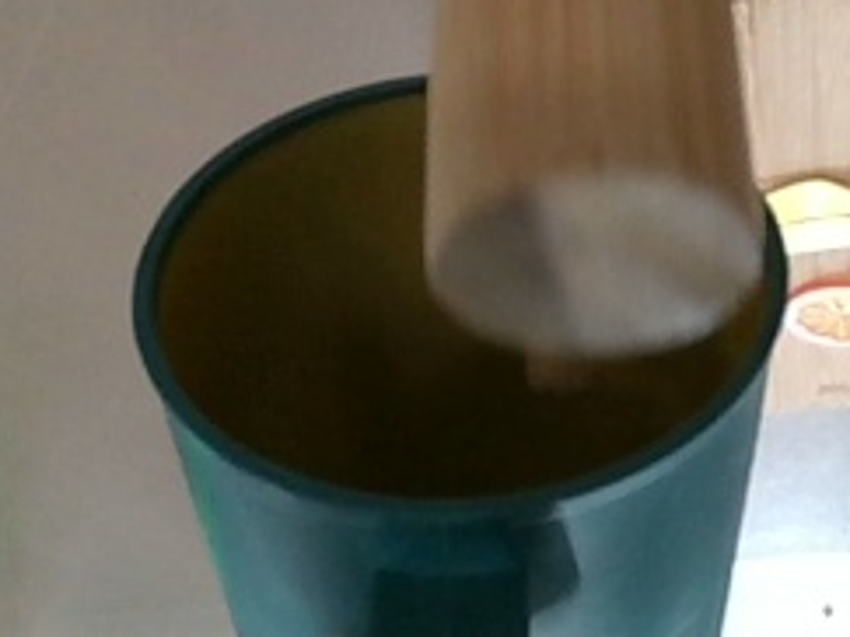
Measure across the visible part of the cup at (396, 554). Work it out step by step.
True size ≈ 7.0 cm
Opposite edges: (197, 516), (723, 618)
Size in the image = √((723 − 197)² + (618 − 516)²) = 536 px
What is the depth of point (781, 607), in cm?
107.2
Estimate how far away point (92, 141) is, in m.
0.551
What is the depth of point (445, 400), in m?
0.223
